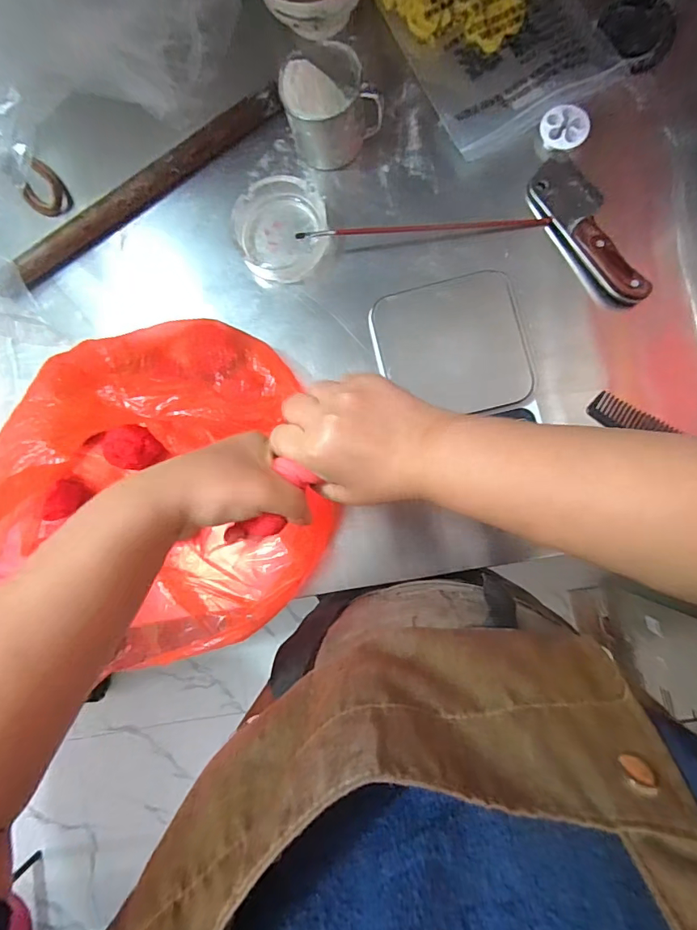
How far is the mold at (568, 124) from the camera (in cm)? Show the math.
Edge pixels: (539, 127), (590, 127)
Real size ≈ 5.6 cm
Size in the image = 590 - 539 = 51 px
Focal length ≈ 450 px
Distance from the camera = focal length · real size / size in the image = 450 · 5.6 / 51 = 49.4 cm
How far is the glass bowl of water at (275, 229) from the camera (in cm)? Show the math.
Edge pixels: (283, 174), (284, 284)
Real size ≈ 12.2 cm
Size in the image = √((284 - 283)² + (284 - 174)²) = 110 px
Distance from the camera = focal length · real size / size in the image = 450 · 12.2 / 110 = 49.9 cm
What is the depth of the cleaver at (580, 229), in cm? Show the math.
Edge pixels: (539, 166), (640, 303)
Real size ≈ 17.4 cm
Size in the image = √((640 - 539)² + (303 - 166)²) = 170 px
Distance from the camera = focal length · real size / size in the image = 450 · 17.4 / 170 = 46.1 cm
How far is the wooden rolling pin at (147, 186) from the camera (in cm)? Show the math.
Edge pixels: (20, 277), (277, 96)
Real size ≈ 36.6 cm
Size in the image = √((277 - 20)² + (277 - 96)²) = 314 px
Distance from the camera = focal length · real size / size in the image = 450 · 36.6 / 314 = 52.5 cm
